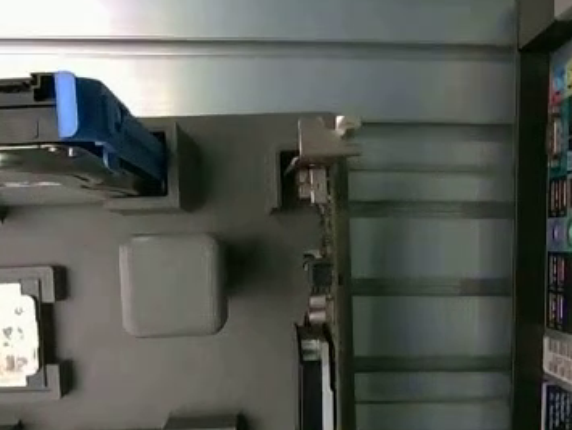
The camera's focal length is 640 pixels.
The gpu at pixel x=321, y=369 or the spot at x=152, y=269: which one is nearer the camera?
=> spot at x=152, y=269
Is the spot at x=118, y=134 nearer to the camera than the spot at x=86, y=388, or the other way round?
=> spot at x=118, y=134
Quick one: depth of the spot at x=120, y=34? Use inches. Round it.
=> 13
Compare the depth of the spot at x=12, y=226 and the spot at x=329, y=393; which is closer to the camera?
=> spot at x=329, y=393
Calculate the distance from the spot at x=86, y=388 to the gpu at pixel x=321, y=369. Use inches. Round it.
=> 5
